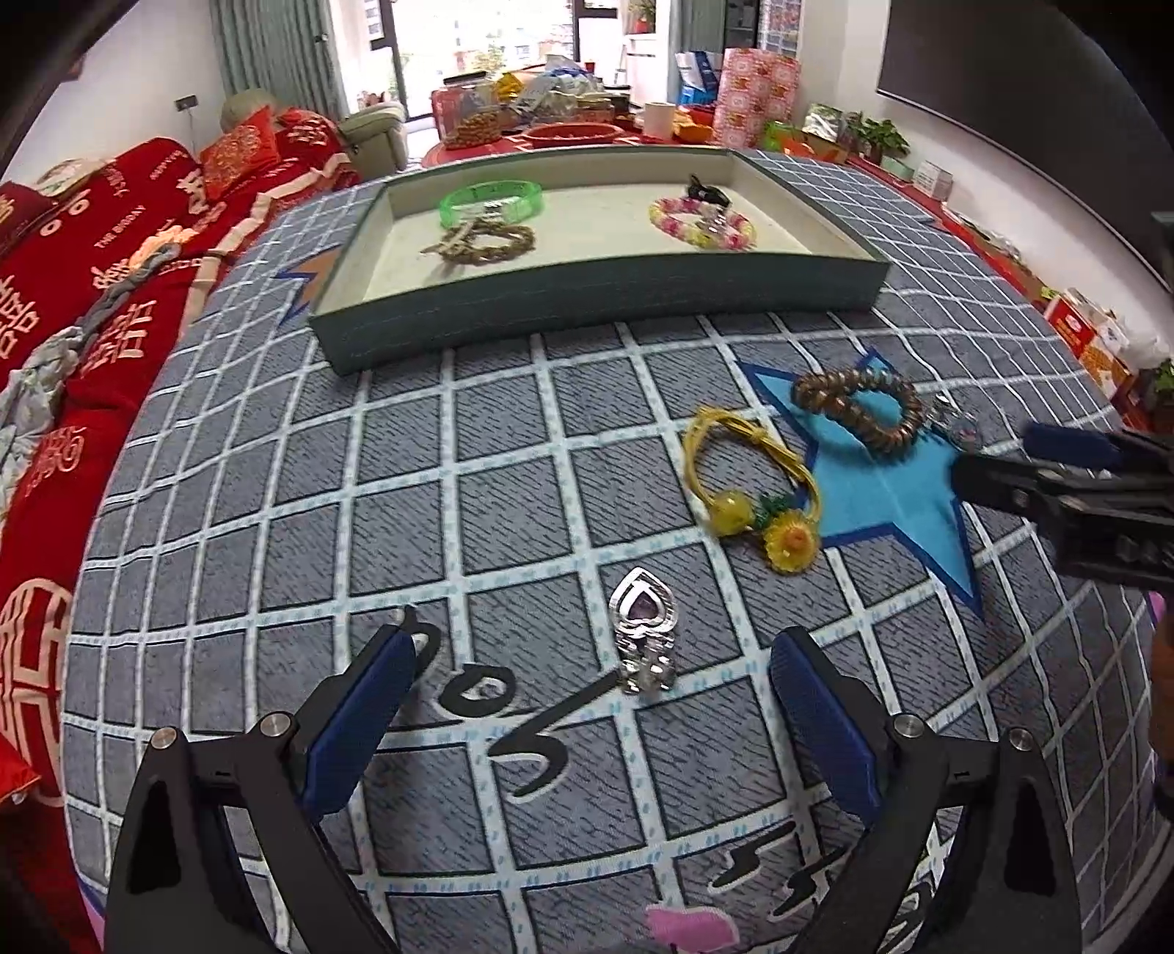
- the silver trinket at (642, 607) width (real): 1.7 cm.
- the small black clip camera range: 25.8 cm.
